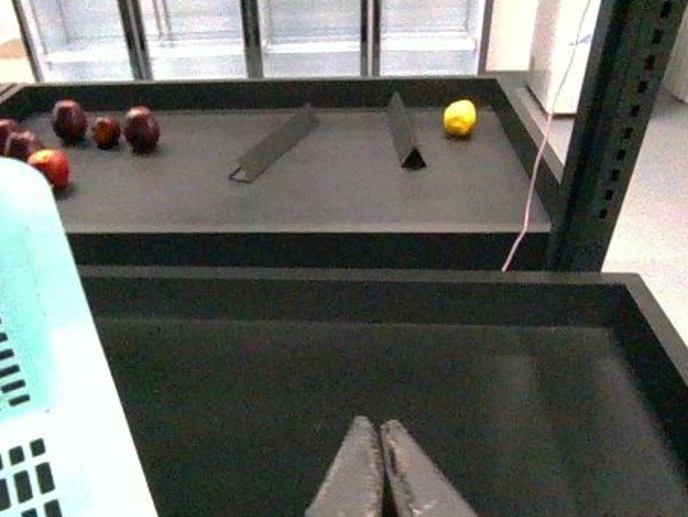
How much distance separates the camera from the surface at 29,432? (Unit: metres)
0.382 metres.

Distance from camera: which is greater, the surface at 20,259 or the surface at 529,294?
The surface at 529,294.

I want to know how far the surface at 623,38 is from the surface at 20,259. (Unit: metres)
0.606 metres.

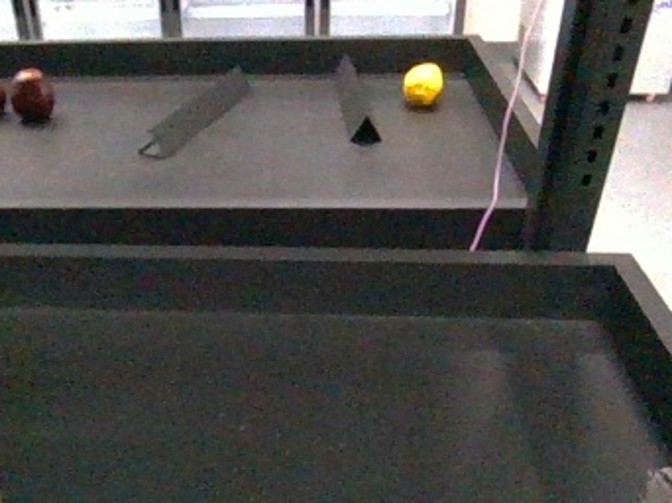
How much distance separates the camera from the surface at 447,44? (Unit: metres)
1.565 metres.

Distance from camera: which is greater, the surface at 14,136 or the surface at 570,411?
The surface at 14,136.

I want to know how far the surface at 633,350 is from the surface at 14,136. (Unit: metres)
0.999 metres.

